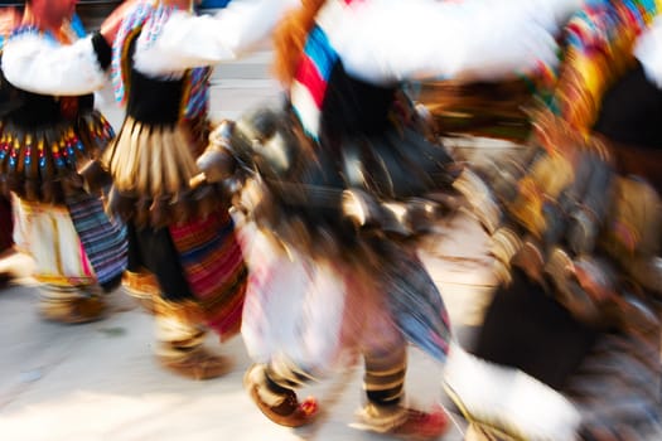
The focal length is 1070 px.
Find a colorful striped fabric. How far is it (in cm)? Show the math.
Location: (213, 269)
Edges: (201, 219), (231, 335)
Size in the image = sqrt((231 - 201)^2 + (335 - 219)^2) = 120 px
Physical size ≈ 42.0 cm
Distance = focal length * physical size / size in the image = 1070 * 42.0 / 120 = 374.5 cm
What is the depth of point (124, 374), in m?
3.978
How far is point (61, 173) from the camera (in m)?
3.987
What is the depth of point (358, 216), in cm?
286.7
